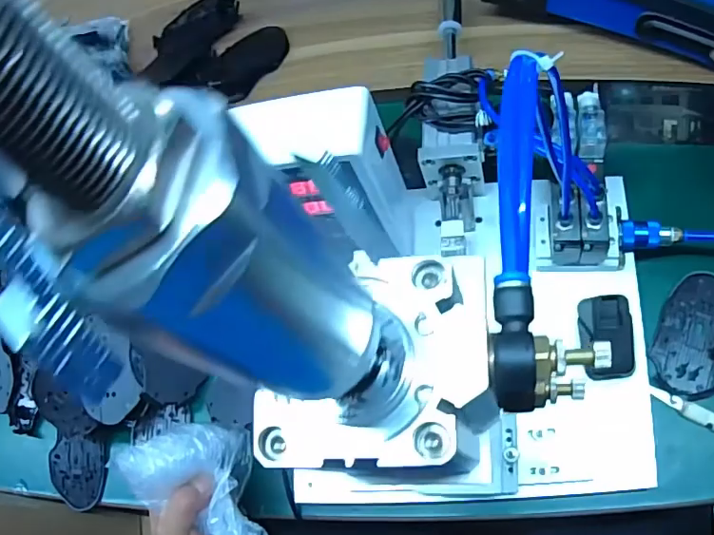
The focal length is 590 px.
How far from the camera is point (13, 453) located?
0.622 m

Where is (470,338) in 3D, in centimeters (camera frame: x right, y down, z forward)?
(3.2, 2.0, 16.1)

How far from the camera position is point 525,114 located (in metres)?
0.194

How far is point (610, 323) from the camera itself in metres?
0.421

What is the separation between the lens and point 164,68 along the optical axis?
2.272 ft

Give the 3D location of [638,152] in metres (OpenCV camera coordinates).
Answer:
(0.267, -0.120, 0.518)

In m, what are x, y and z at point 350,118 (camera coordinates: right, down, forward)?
(-0.007, -0.096, 0.370)

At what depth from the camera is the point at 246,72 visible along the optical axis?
2.184ft

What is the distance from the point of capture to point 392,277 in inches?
6.85

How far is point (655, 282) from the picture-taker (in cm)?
46.8

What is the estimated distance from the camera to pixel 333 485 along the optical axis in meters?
0.470

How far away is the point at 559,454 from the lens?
41.5cm
